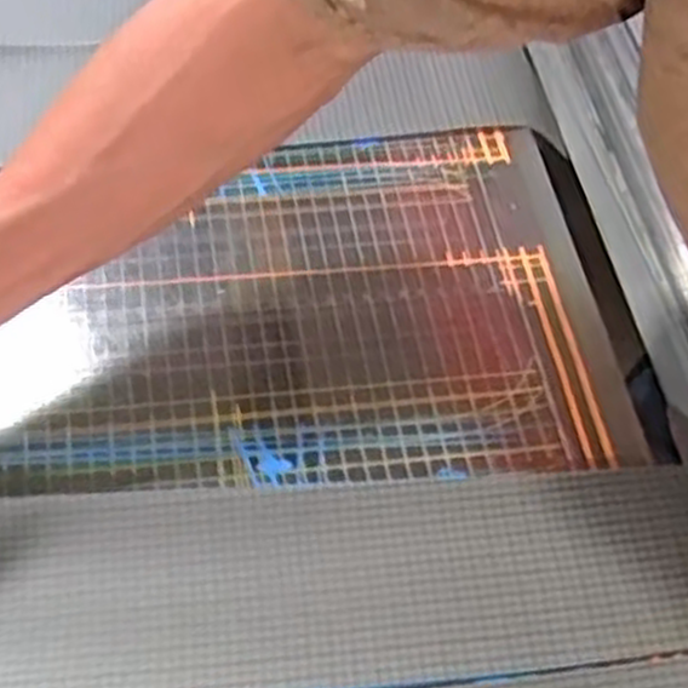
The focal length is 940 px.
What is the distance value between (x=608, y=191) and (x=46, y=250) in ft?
1.10

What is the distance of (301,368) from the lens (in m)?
0.46

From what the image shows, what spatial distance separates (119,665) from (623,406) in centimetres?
26.8

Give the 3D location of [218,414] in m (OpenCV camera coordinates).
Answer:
(-0.060, 0.034, 0.443)

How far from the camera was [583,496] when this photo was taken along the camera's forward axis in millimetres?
445

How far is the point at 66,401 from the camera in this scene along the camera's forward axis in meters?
0.43

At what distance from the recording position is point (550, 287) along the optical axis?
0.51 meters

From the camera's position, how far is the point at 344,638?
1.309 feet

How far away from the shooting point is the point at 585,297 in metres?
0.51

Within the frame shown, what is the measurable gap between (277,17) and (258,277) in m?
0.16

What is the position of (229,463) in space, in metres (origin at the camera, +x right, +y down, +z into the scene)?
(-0.054, 0.055, 0.432)

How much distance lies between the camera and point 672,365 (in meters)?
0.51

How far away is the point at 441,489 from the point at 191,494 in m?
0.12

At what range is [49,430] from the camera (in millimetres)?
425

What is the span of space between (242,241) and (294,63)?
0.469 ft

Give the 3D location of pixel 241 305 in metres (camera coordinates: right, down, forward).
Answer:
(-0.053, -0.020, 0.474)

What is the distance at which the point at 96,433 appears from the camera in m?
0.43
